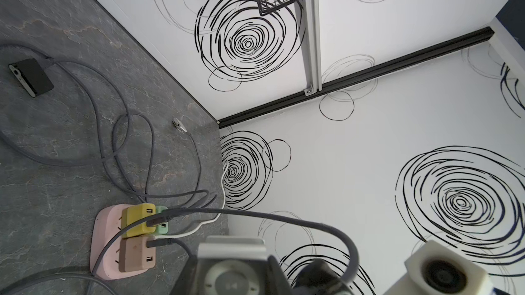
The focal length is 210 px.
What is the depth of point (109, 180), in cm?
35.2
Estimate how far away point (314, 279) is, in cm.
10.1
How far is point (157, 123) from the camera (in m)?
0.511
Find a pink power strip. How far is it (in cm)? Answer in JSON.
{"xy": [108, 221], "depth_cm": 30.5}
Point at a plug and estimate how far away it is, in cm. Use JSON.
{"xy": [137, 255], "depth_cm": 29.1}
